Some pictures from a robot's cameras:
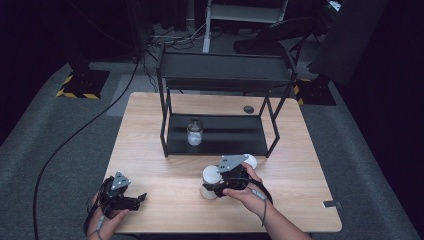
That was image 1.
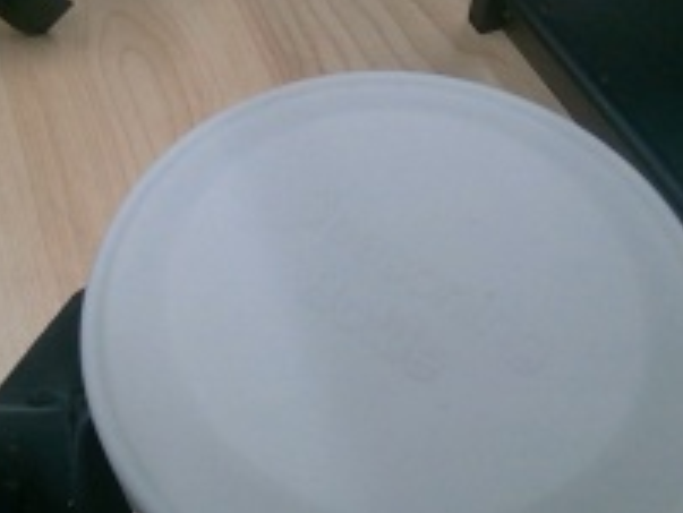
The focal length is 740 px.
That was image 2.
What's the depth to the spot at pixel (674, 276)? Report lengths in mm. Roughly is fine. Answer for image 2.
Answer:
76
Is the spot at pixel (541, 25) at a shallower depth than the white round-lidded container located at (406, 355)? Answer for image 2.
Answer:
No
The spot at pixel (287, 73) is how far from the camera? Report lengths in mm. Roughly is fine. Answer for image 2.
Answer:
280
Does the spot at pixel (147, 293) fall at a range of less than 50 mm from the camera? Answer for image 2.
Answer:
No
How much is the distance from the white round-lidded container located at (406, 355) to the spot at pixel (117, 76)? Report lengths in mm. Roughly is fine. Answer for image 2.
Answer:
237
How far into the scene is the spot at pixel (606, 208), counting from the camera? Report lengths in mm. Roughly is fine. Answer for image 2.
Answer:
80
